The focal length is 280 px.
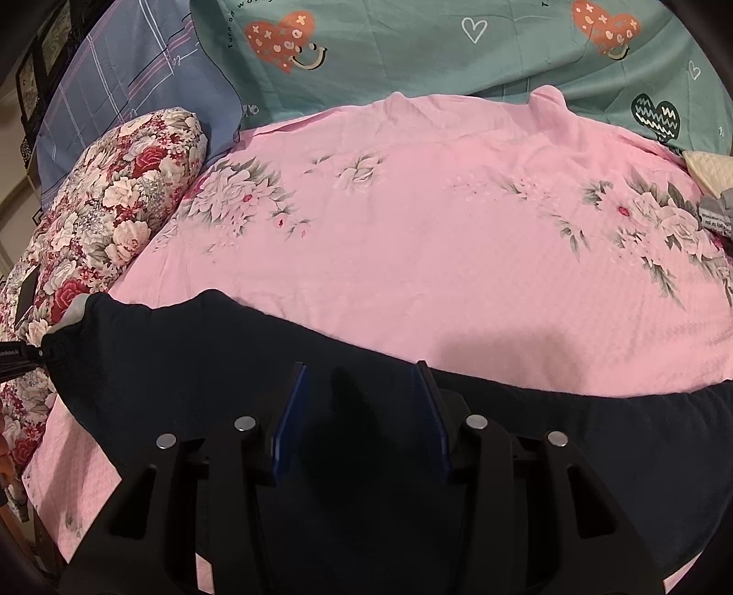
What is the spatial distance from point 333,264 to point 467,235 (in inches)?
4.63

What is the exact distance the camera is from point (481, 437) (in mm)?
70

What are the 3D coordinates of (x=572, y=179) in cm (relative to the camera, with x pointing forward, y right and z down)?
(23.8, 24.2, -13.9)

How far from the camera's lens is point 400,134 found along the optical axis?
34.5cm

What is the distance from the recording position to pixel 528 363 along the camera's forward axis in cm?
15.1

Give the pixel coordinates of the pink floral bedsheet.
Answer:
(435, 238)

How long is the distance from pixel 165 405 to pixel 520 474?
0.230 metres

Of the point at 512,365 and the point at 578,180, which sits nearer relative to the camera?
the point at 512,365

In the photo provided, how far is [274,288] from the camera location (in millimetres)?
238

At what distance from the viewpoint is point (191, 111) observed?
42.4 cm

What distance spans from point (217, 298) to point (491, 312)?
0.222 metres

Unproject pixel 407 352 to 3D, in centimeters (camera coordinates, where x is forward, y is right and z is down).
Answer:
(17.7, 2.8, 3.4)

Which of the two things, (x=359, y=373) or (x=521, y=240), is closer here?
(x=359, y=373)

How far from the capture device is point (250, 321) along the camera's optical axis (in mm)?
201

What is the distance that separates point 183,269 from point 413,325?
0.280m

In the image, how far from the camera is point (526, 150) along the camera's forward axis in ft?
0.859

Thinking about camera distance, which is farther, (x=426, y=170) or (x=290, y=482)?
(x=426, y=170)

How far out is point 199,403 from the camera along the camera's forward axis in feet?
0.548
